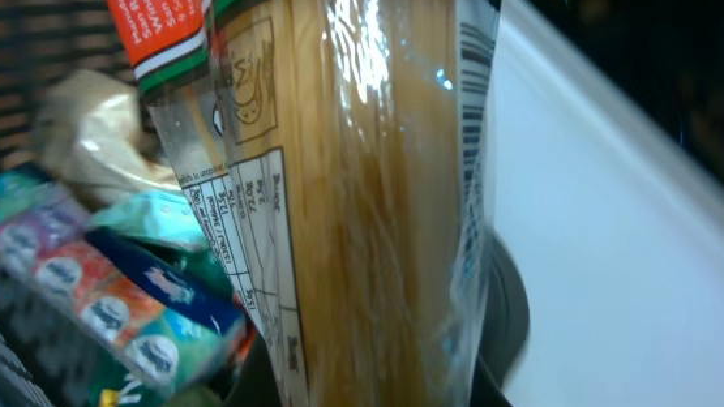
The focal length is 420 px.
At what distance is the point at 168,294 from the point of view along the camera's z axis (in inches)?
13.48

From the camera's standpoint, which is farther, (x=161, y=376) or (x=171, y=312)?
(x=171, y=312)

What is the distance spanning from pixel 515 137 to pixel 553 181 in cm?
5.1

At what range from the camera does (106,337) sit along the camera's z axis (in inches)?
12.55

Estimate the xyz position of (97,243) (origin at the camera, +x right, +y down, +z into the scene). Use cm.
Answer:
(-22.3, 3.3, 36.3)

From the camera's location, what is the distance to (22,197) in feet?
1.243

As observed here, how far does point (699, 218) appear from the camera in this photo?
34.2cm

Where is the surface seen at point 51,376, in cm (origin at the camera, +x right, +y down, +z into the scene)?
(-25.8, 14.4, 36.0)

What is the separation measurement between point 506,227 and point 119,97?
376mm

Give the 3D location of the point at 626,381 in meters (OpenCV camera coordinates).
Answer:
(0.214, 0.144, 0.333)

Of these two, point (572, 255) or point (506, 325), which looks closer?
point (506, 325)

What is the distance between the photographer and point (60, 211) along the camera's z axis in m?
0.377

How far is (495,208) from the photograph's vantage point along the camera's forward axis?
37.1 centimetres

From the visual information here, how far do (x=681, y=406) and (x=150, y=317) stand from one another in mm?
419

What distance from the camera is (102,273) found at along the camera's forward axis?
0.344 meters

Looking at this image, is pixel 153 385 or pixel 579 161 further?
pixel 579 161

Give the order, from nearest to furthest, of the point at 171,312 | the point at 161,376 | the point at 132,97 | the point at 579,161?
the point at 161,376
the point at 171,312
the point at 579,161
the point at 132,97

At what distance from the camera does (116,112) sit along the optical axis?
40.1 cm

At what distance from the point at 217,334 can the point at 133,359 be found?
2.29 inches

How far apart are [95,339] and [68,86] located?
22.6 centimetres

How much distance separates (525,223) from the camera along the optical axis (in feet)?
1.206

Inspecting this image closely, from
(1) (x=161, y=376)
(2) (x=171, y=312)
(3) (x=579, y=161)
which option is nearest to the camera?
(1) (x=161, y=376)

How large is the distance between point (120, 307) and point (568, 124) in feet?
1.283
